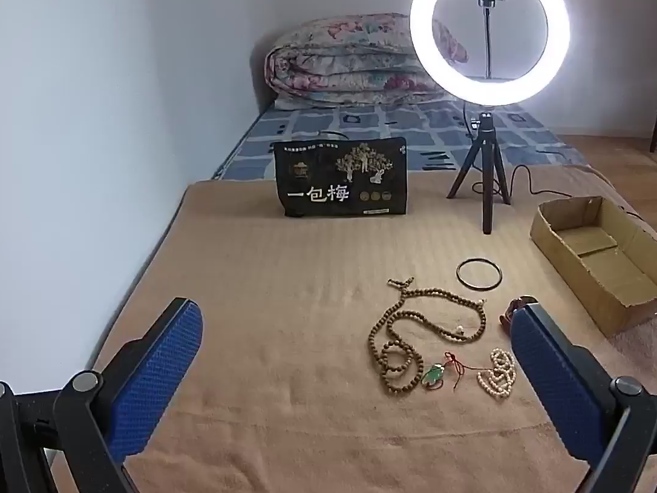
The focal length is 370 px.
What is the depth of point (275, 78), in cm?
128.2
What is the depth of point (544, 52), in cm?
50.8
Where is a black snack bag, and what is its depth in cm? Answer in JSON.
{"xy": [340, 177], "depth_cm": 66.7}
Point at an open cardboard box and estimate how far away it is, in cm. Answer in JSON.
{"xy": [608, 261], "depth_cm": 51.0}
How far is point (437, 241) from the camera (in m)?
0.612
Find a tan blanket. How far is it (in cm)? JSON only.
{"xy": [254, 300], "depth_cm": 50.9}
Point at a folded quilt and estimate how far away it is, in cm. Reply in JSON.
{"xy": [351, 58], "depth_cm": 128.3}
